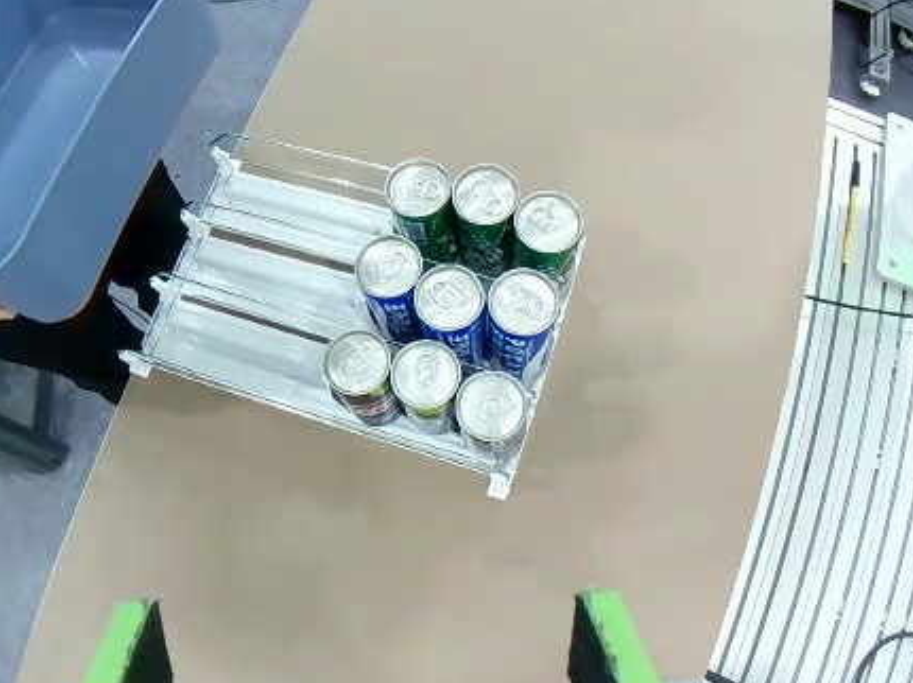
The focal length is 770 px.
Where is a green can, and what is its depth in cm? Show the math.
Pixel: (417, 185)
Endpoints: (394, 215), (451, 208)
Span in the image = √((451 - 394)² + (215 - 208)²) = 57 px
Real span ≈ 4.4 cm
Depth = focal length × real span / span in the image = 770 × 4.4 / 57 = 59.4 cm
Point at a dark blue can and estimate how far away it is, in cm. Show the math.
Pixel: (449, 298)
Endpoints: (450, 266), (450, 346)
Span in the image = 346 - 266 = 80 px
Real span ≈ 5.9 cm
Depth = focal length × real span / span in the image = 770 × 5.9 / 80 = 56.8 cm
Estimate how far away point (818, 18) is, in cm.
72.2
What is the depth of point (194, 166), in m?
1.86
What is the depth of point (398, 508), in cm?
65.7
